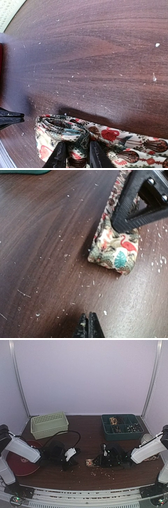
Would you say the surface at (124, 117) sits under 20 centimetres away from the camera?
yes
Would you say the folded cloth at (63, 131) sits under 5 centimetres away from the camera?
no
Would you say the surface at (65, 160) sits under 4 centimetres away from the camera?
no
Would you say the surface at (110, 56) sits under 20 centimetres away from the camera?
yes
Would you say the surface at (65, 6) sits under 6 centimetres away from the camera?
no
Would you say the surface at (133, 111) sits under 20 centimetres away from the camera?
yes
